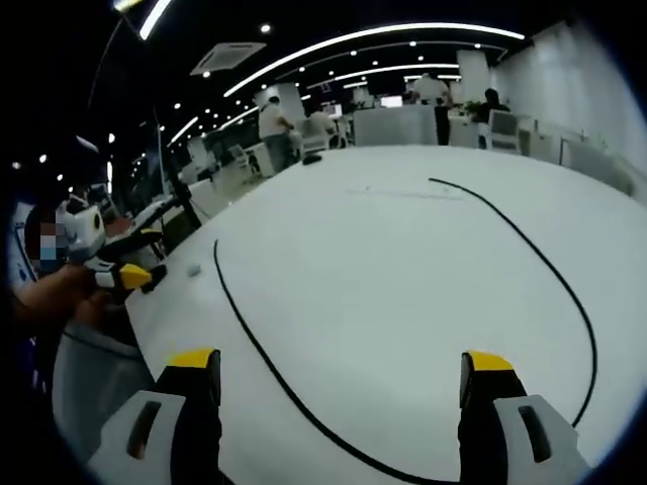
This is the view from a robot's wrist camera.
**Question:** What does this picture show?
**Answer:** A wide-angle view from a gripper over a white table with a long black cord on it, in an office where several people are working in the background.

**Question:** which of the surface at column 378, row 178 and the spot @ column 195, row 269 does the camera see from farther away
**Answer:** surface at column 378, row 178

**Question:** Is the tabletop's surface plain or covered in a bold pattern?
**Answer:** Mostly plain white

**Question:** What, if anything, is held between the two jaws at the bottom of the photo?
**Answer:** Nothing; the space between them is open

